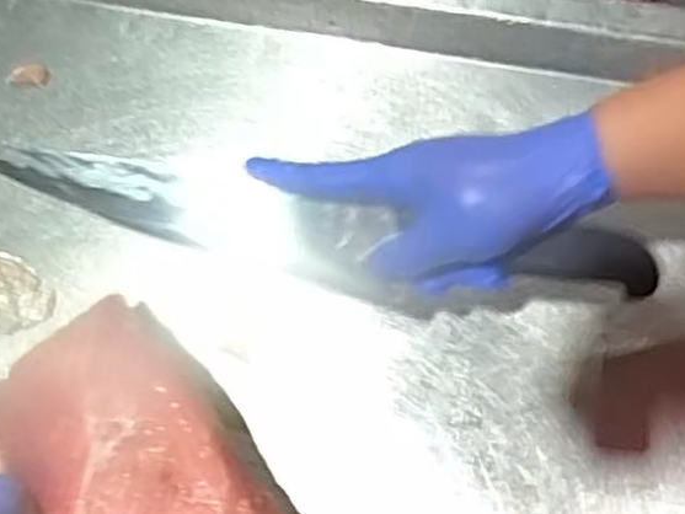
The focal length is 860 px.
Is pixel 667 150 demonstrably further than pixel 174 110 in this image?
No

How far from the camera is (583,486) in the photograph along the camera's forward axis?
19.52 inches

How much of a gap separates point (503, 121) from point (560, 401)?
0.183 meters

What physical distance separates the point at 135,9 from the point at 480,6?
23.3 cm

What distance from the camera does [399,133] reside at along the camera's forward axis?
1.855ft

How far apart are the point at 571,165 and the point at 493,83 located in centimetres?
17.4

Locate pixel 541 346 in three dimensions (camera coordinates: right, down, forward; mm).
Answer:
(121, 54, 521)

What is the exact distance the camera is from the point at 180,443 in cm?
45.8

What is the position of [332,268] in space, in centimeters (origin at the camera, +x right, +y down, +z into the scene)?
(-0.5, 0.6, 45.1)

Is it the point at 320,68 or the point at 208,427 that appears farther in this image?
the point at 320,68

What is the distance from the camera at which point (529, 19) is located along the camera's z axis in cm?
55.1

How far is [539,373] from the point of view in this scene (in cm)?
51.6

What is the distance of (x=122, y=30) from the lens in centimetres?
59.2

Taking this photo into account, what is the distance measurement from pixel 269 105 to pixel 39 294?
0.625 feet

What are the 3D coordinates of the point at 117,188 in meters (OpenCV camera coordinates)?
(-0.119, -0.036, 0.462)

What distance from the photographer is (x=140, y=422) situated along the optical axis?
46.2 cm

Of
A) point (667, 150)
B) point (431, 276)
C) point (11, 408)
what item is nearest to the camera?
point (667, 150)

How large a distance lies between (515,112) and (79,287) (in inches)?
11.91

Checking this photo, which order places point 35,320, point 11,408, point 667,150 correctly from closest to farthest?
point 667,150 → point 11,408 → point 35,320

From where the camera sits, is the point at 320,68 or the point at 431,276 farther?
the point at 320,68

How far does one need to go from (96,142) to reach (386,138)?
18.9 cm

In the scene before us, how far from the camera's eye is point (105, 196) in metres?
0.464

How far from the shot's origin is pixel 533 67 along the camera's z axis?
55.8 cm
